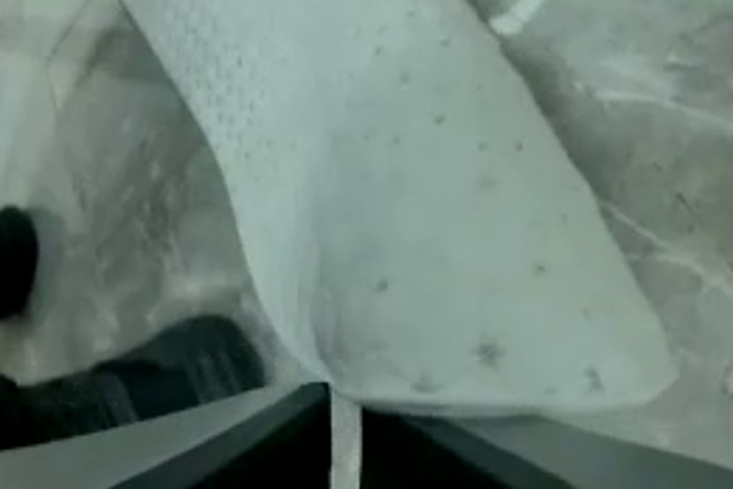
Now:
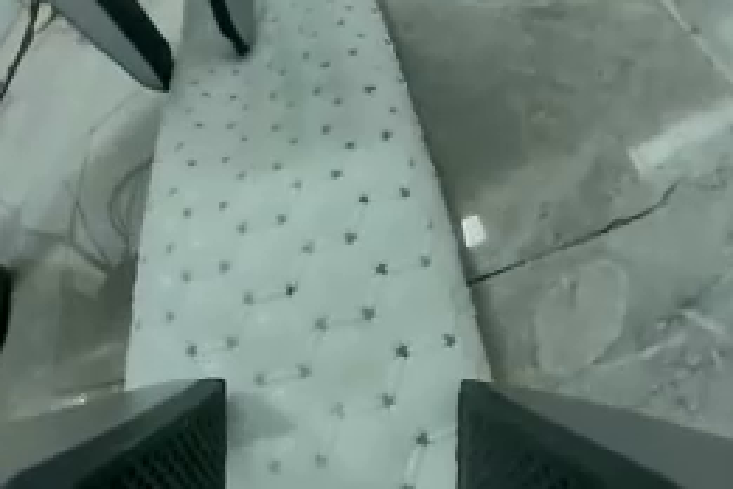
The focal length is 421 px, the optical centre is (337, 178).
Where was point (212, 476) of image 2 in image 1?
on the gripper
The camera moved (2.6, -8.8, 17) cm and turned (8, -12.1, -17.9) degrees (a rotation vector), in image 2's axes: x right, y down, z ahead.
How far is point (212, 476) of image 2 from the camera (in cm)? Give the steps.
Match in image 1: it moves with the camera, so can't triangulate
Estimated depth ≈ 8.5 cm
